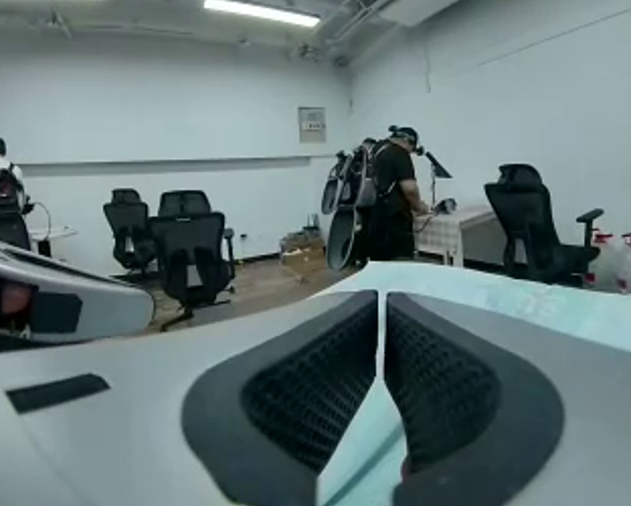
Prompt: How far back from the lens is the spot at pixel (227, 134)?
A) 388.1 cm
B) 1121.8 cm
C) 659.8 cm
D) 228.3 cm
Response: A

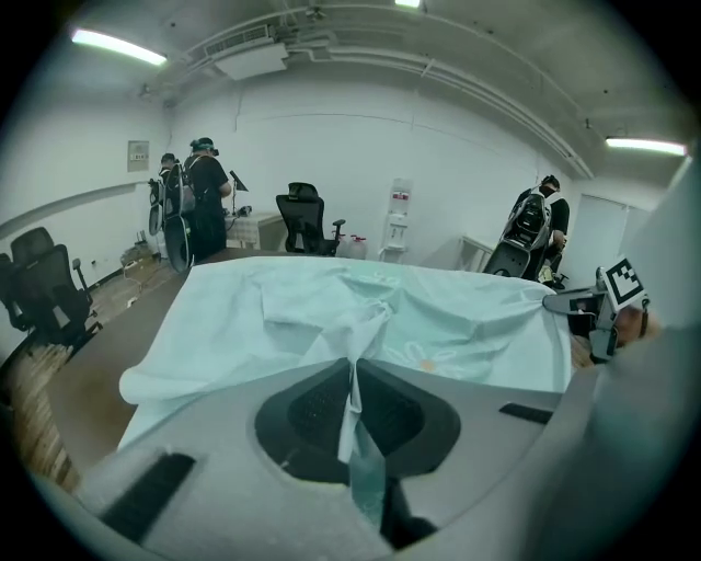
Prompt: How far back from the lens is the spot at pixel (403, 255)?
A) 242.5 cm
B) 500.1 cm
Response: A

